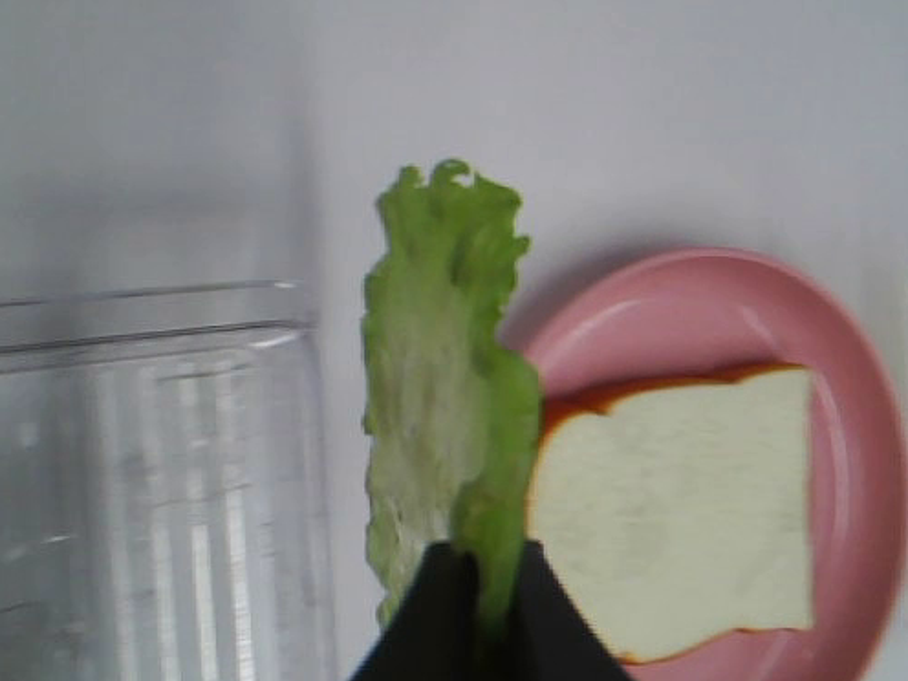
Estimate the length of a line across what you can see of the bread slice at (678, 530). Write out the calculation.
Physical span ~ 9.9 cm
Opposite edges: (660, 381), (693, 645)
Apparent span = sqrt((693 - 660)**2 + (645 - 381)**2) = 266 px
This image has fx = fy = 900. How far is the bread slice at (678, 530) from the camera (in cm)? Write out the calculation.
Distance from the camera = focal length * physical span / apparent span = 900 * 9.9 / 266 = 33.5 cm
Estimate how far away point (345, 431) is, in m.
0.302
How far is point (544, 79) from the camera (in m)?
0.334
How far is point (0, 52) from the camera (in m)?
0.256
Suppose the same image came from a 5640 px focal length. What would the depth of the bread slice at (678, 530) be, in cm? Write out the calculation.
Distance from the camera = focal length * physical span / apparent span = 5640 * 9.9 / 266 = 209.9 cm
